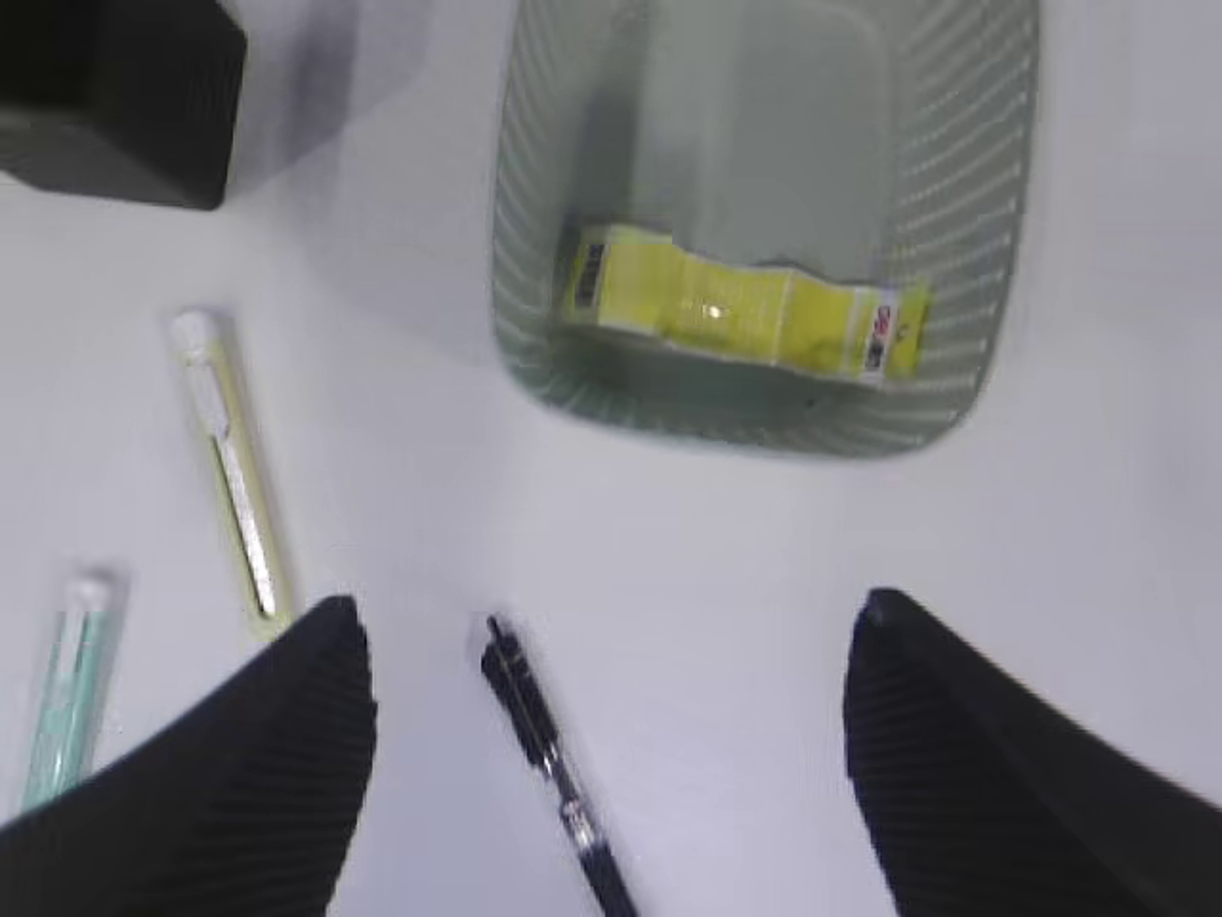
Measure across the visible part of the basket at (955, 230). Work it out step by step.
Real span: about 20.3 cm
Opposite edges: (491, 229), (1018, 229)
Apparent span = 1018 - 491 = 527 px
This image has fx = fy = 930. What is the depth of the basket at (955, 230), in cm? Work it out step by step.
Distance from the camera = focal length * real span / apparent span = 930 * 20.3 / 527 = 35.8 cm
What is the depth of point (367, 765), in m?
0.115
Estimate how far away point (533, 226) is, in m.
0.362
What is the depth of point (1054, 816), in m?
0.071
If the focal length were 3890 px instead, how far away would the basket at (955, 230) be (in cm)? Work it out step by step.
Distance from the camera = focal length * real span / apparent span = 3890 * 20.3 / 527 = 149.8 cm
